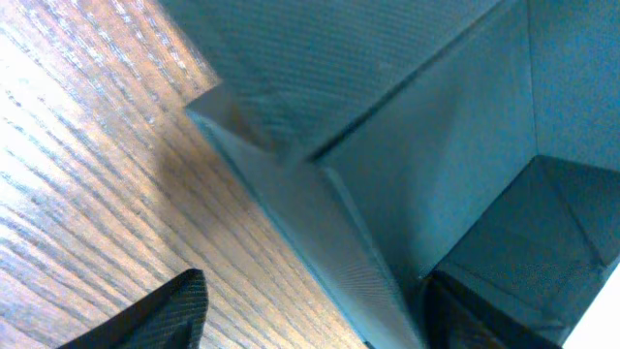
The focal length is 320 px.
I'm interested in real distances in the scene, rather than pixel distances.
What is the distance between pixel (521, 114) and pixel (156, 238), measured point to point?
Answer:
~24.1 centimeters.
Please tell me the depth of pixel (16, 264) as seen from the camera.
Answer:
~9.6 centimeters.
Please give distance of pixel (16, 264) from pixel (530, 227).
Answer:
~26.2 centimeters.
Would you say pixel (237, 240) is behind pixel (566, 89), depth-wise, from the camera's view?
Answer:
No.
Which of the two, pixel (244, 300) or pixel (530, 227), is further from the camera?
Answer:
Pixel (530, 227).
distance pixel (237, 240) and pixel (244, 300)
Answer:
~3.2 centimeters.
what is distance of pixel (521, 114) to the camera
Answer:
~22.1 centimeters.
What depth does the camera see pixel (156, 238) at?
Answer:
~11.6 centimeters.
